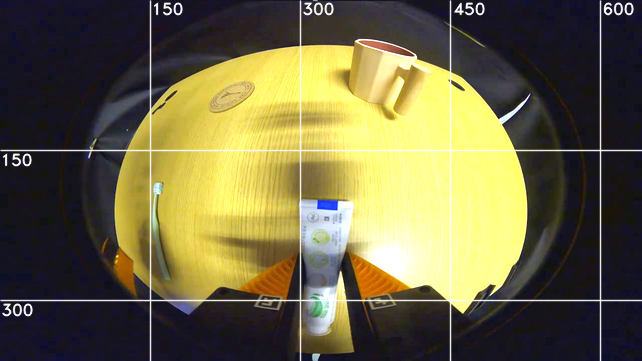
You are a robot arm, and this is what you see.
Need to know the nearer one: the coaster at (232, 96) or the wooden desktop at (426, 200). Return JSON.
{"value": "wooden desktop"}
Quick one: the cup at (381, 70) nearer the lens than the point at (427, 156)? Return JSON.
{"value": true}
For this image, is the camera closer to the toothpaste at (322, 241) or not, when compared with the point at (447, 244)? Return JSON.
{"value": true}
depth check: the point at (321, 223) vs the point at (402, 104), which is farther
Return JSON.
{"value": "point at (402, 104)"}
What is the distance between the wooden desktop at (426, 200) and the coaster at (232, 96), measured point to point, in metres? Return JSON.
{"value_m": 0.349}
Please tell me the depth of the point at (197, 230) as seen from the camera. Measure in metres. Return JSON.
{"value_m": 0.151}
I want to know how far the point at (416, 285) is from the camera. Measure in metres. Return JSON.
{"value_m": 0.129}
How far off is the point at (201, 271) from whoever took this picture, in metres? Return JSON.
{"value_m": 0.135}
